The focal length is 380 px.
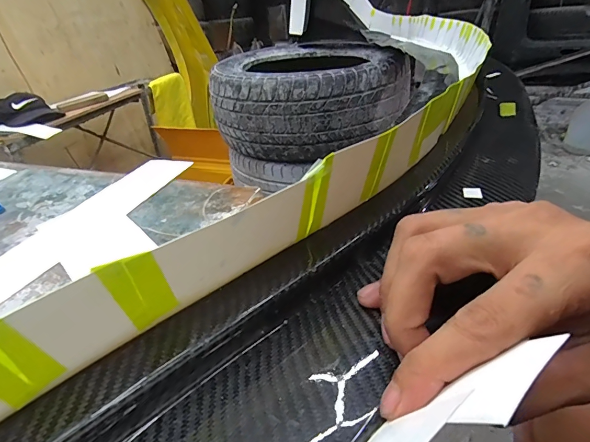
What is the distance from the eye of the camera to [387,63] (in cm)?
100.3

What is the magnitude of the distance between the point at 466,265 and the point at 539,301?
2.5 centimetres

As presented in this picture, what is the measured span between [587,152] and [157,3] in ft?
8.235

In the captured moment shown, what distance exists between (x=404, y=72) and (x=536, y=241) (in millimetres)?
1042

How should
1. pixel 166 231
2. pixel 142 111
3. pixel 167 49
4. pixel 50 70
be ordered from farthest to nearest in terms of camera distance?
pixel 167 49, pixel 142 111, pixel 50 70, pixel 166 231

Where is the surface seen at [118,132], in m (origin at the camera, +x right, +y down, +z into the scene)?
(-0.872, -0.436, 1.868)

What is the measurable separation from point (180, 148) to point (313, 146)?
0.860m

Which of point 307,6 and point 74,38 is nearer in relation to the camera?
point 307,6

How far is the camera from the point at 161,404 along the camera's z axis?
5.77 inches

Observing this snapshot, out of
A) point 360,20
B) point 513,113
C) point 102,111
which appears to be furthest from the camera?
point 102,111

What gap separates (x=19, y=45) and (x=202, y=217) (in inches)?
64.40

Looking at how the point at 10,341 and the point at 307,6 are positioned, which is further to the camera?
the point at 307,6

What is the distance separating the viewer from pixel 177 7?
7.119 feet

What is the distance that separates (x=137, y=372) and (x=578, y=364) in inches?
6.28

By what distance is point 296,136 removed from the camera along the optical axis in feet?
3.258

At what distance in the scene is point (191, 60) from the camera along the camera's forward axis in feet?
7.493

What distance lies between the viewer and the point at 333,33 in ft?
4.309

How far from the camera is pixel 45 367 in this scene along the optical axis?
0.127 meters

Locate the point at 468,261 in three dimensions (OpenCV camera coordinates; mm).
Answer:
(64, 15, 140)

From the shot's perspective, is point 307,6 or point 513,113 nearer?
point 513,113

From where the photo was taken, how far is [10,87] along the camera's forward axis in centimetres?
144.7

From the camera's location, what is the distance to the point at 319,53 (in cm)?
136.8

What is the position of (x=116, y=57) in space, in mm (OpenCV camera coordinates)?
(-882, -807, 1866)
